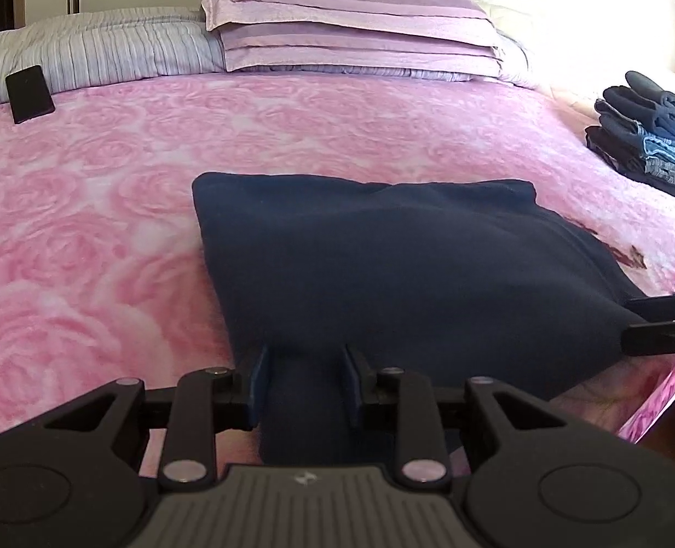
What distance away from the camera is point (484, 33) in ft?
2.839

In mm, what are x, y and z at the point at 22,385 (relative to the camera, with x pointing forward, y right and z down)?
(153, -157, 59)

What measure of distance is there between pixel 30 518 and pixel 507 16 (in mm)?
1868

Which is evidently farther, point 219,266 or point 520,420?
point 219,266

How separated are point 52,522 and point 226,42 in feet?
2.760

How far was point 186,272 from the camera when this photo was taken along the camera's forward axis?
0.247m

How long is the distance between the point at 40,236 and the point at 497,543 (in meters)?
0.332

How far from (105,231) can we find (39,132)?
0.335 meters

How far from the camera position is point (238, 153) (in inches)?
16.88

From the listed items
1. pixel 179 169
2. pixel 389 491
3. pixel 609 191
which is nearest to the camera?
pixel 389 491

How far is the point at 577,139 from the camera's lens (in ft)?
2.510

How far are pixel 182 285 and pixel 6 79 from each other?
26.21 inches

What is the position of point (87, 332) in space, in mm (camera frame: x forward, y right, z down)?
(192, -137, 34)

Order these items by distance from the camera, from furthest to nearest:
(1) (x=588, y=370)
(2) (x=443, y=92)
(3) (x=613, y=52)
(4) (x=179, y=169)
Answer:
(3) (x=613, y=52) > (2) (x=443, y=92) > (4) (x=179, y=169) > (1) (x=588, y=370)

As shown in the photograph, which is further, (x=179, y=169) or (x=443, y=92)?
(x=443, y=92)

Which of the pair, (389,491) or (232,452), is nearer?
(389,491)

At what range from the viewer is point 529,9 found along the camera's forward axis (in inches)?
51.51

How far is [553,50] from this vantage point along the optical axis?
121.0 centimetres

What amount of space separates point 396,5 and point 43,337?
941 millimetres

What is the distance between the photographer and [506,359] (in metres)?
0.170

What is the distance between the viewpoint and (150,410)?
88mm

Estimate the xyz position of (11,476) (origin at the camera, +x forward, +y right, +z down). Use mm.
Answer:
(46, -54, 36)

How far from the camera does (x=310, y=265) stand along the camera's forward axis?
190 millimetres
